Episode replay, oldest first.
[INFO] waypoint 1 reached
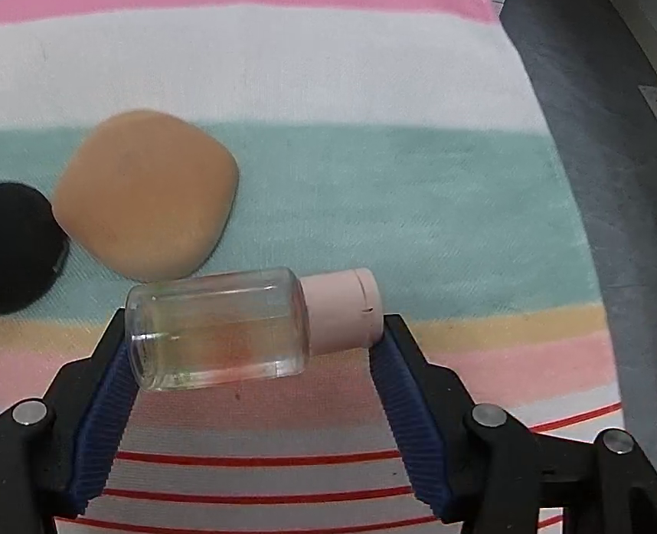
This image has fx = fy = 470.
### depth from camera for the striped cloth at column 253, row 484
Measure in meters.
About 0.133 metres.

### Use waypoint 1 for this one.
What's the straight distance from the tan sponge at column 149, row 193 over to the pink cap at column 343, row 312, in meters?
About 0.084 metres.

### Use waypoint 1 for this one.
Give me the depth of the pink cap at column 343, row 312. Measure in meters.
About 0.107 metres.

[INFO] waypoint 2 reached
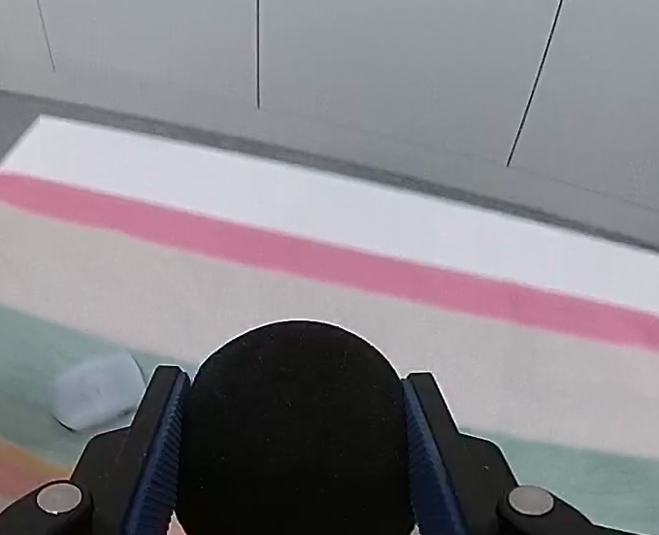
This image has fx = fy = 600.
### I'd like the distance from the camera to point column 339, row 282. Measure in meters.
About 0.390 metres.

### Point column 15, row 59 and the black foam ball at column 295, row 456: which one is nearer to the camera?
The black foam ball at column 295, row 456.

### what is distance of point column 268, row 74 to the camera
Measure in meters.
About 1.004 metres.

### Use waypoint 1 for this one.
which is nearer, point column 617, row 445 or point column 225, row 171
Point column 617, row 445.

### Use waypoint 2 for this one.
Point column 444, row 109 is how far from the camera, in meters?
About 0.970 metres.

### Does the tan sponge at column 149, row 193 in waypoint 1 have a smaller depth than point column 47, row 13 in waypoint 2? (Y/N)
Y.

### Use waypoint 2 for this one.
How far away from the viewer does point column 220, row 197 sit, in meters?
About 0.428 metres.

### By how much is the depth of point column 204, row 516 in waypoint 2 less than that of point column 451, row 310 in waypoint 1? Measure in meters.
0.062 metres.

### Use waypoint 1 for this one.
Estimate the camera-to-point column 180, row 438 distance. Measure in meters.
About 0.135 metres.

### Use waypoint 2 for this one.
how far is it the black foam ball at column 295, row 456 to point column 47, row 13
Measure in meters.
About 1.178 metres.

